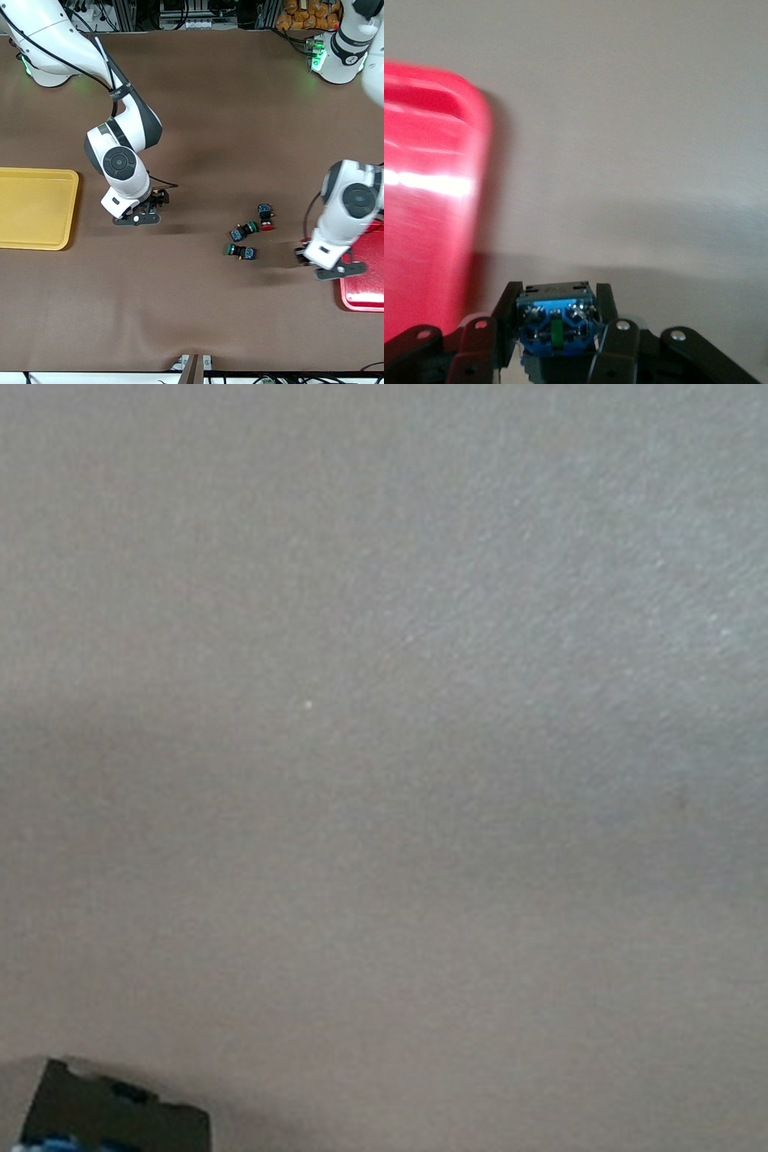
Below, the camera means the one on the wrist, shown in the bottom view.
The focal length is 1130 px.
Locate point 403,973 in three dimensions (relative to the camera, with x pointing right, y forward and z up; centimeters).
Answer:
(0.3, 18.6, -3.4)

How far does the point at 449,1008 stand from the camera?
0.614ft

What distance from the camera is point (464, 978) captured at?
0.19 m

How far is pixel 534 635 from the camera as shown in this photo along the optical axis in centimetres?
18.5

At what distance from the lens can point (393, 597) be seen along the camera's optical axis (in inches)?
7.14

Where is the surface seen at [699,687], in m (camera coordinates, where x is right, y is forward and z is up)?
(0.049, 0.190, 0.012)

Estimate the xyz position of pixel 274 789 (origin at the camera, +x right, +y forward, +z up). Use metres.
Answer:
(-0.018, 0.180, -0.004)

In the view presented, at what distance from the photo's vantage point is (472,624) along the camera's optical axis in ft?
0.60

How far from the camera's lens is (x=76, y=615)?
174 mm

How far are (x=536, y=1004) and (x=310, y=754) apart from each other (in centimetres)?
5.6

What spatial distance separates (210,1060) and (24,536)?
0.291 ft

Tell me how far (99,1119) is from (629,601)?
115mm

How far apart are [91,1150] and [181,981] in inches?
1.30

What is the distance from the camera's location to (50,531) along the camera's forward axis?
0.17 meters

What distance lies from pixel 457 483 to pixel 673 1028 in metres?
0.10

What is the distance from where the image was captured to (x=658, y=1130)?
0.19 m

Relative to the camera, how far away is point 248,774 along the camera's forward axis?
0.589 ft

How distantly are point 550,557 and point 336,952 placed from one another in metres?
0.07
